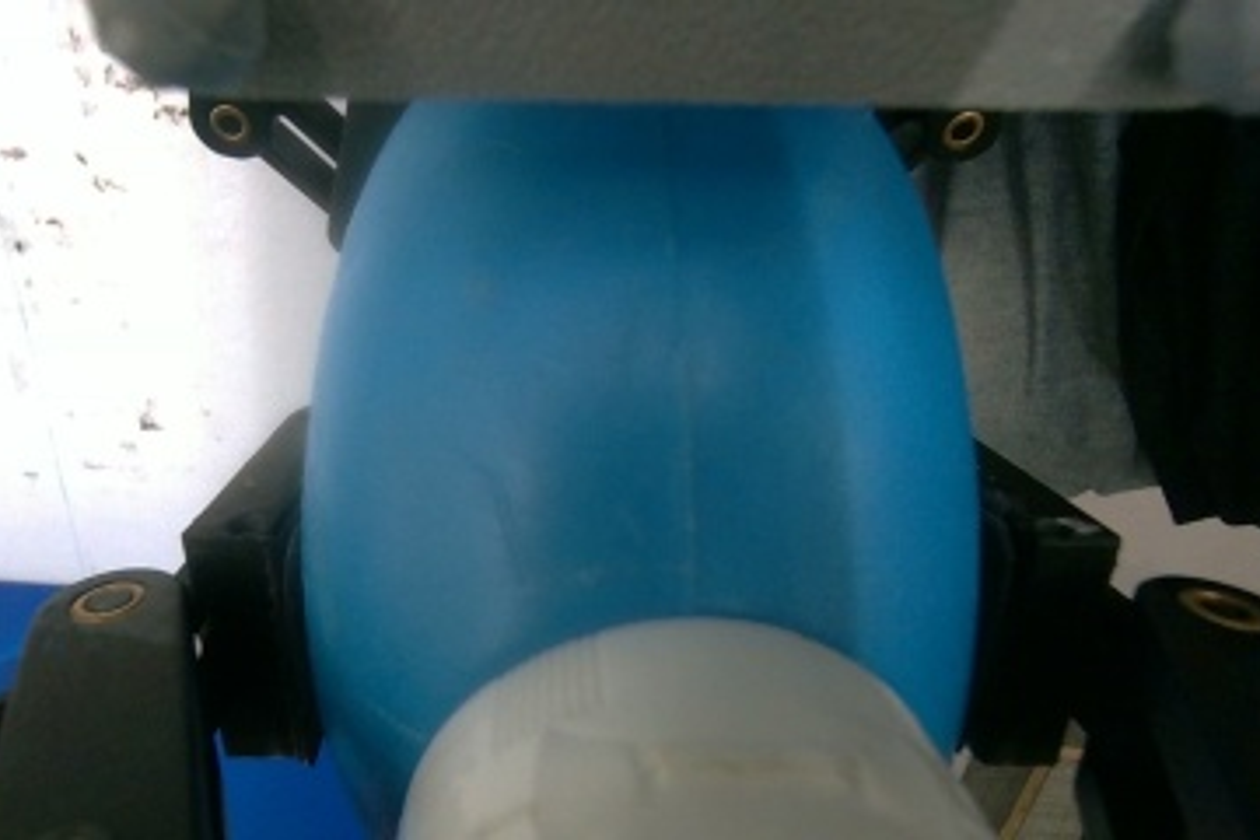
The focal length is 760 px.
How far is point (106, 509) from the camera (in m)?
0.312
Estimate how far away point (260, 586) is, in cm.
7.5
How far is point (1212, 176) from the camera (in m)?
0.300
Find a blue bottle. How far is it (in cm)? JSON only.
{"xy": [642, 428], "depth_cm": 6.0}
